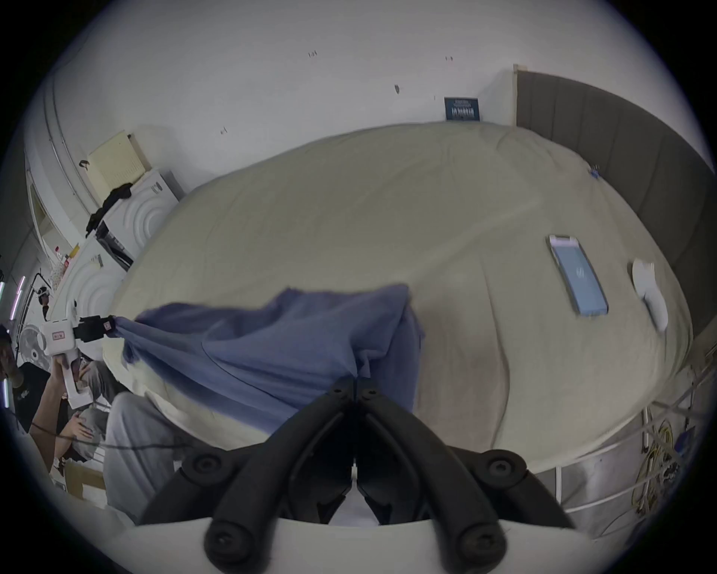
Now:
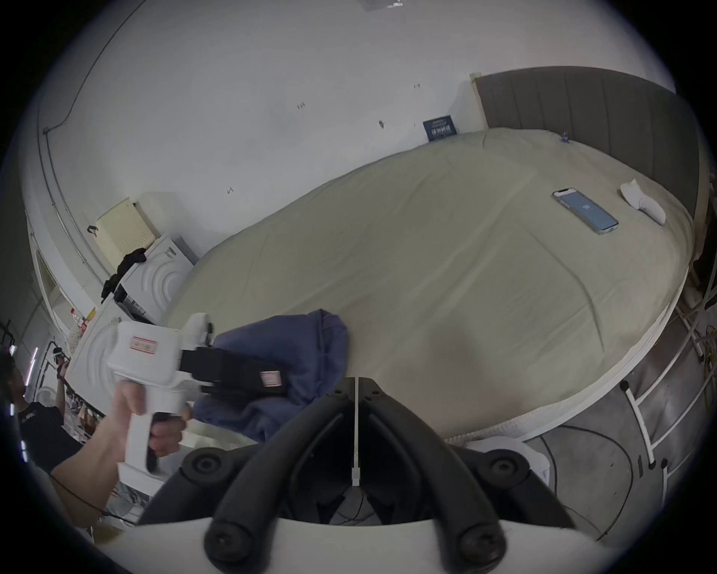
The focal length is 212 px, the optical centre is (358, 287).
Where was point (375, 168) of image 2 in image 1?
[374, 136]
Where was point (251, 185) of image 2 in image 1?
[246, 129]
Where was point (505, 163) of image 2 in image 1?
[511, 176]
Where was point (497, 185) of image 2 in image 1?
[486, 203]
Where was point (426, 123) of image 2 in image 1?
[447, 100]
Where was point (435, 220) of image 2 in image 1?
[391, 229]
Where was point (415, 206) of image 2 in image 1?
[381, 202]
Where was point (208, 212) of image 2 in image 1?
[199, 150]
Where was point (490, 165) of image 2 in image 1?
[493, 173]
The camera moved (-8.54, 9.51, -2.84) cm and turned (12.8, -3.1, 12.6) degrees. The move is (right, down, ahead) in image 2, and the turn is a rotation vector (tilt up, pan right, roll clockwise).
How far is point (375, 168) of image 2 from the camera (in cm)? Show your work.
In image 1: (374, 136)
Lens distortion: too large to triangulate
Depth by eye ≈ 84.1 cm
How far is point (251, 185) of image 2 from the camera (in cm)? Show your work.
In image 1: (246, 129)
Lens distortion: too large to triangulate
Depth by eye ≈ 107.7 cm
